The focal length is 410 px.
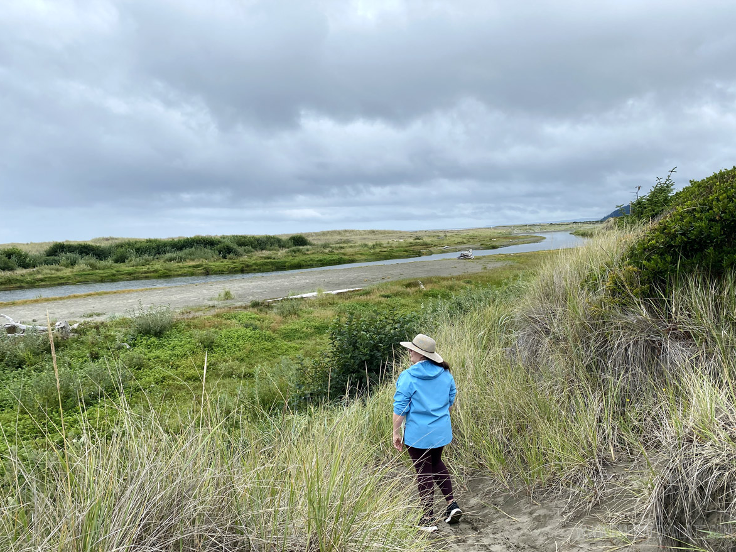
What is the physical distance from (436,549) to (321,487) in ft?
2.67

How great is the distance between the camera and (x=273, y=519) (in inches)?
88.8

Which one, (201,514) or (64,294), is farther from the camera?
(64,294)

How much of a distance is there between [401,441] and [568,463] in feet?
4.80

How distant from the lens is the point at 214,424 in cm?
295

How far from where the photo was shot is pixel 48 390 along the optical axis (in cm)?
798

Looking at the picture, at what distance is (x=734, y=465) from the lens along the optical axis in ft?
7.49

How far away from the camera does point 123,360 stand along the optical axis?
393 inches

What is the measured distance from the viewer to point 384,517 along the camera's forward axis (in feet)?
8.39

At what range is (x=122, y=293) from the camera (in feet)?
87.8

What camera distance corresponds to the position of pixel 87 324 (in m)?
14.7

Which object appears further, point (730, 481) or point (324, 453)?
point (324, 453)

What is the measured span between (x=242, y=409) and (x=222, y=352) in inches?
357

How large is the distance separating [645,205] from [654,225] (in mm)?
2919

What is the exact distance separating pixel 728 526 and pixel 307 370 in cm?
740

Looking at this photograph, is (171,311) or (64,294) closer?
(171,311)

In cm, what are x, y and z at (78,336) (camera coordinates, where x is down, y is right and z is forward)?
(189, -898, 1274)

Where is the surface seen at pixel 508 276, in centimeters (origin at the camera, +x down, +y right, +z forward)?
(1, 788, 2290)

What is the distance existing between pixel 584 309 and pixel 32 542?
5.41m

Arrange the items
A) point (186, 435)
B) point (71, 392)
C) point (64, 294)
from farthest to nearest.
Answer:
point (64, 294) → point (71, 392) → point (186, 435)

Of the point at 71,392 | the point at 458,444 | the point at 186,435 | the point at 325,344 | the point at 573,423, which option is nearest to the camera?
the point at 186,435

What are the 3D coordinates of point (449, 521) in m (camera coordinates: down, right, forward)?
(2.13, 0.71, 3.54)

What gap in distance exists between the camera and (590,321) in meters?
4.94
